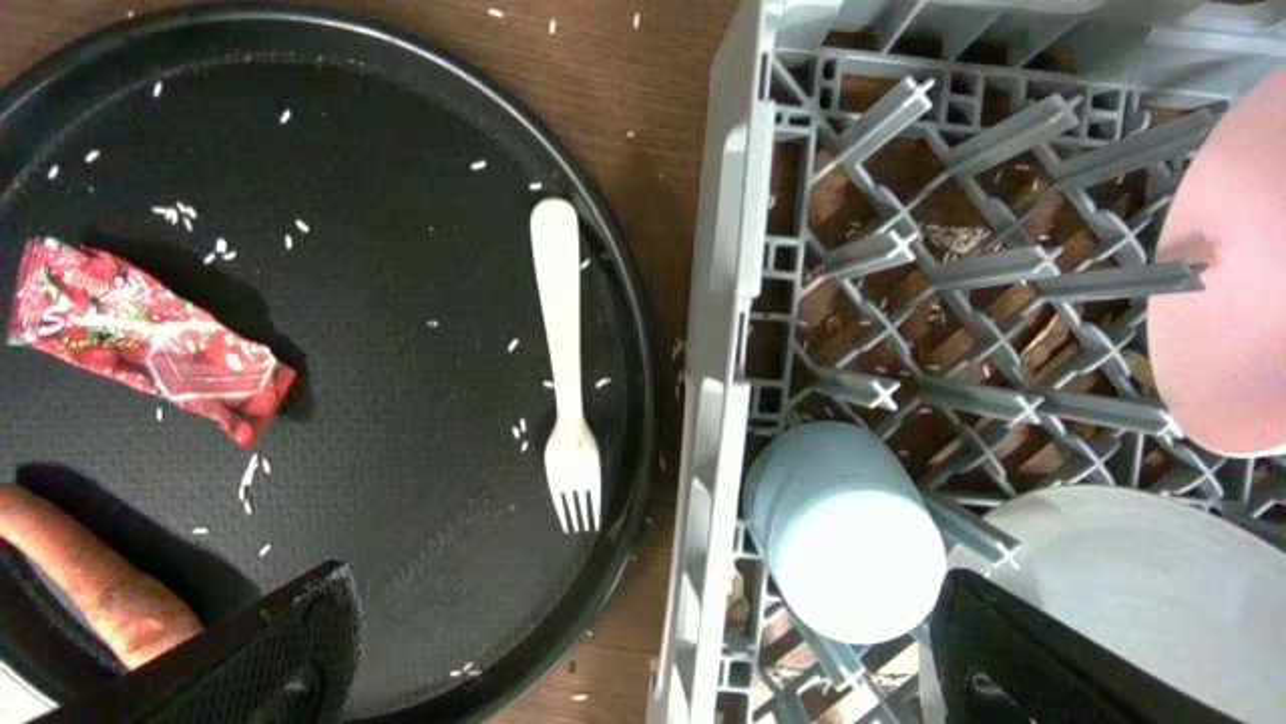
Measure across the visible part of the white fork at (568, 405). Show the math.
Actual size ~ 16.1 cm
Endpoints: (556, 197), (576, 531)
Size in pixels = sqrt((576 - 556)**2 + (531 - 197)**2) = 335 px
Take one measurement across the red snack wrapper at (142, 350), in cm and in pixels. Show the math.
Actual size ~ 4.8 cm
Endpoints: (128, 385), (168, 292)
Size in pixels = sqrt((168 - 128)**2 + (385 - 292)**2) = 101 px
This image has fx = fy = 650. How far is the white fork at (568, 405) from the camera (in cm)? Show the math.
Distance from the camera = focal length * actual size / size in pixels = 650 * 16.1 / 335 = 31.2 cm
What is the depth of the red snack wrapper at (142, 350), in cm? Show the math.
Distance from the camera = focal length * actual size / size in pixels = 650 * 4.8 / 101 = 30.9 cm
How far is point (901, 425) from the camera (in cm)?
32.4
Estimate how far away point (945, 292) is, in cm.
31.2
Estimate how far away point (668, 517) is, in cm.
32.6
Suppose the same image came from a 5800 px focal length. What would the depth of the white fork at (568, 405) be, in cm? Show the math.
Distance from the camera = focal length * actual size / size in pixels = 5800 * 16.1 / 335 = 278.7 cm
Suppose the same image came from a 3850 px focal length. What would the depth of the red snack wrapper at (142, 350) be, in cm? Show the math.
Distance from the camera = focal length * actual size / size in pixels = 3850 * 4.8 / 101 = 183.0 cm
